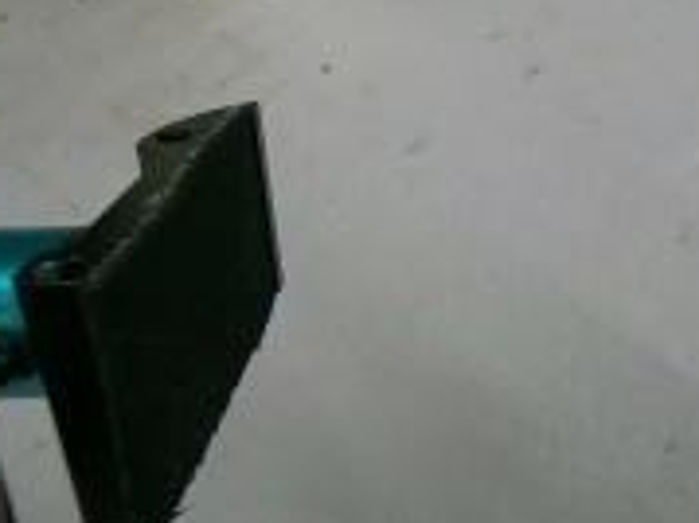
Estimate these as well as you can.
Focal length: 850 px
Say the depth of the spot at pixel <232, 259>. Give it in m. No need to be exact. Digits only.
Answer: 0.10
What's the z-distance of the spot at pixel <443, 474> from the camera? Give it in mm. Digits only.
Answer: 126
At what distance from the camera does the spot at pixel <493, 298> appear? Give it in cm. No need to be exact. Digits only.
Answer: 14
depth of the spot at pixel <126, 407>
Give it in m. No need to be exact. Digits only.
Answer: 0.08
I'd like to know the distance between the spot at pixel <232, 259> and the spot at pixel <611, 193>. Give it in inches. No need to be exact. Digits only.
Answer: 3
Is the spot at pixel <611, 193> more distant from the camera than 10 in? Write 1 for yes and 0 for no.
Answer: 0
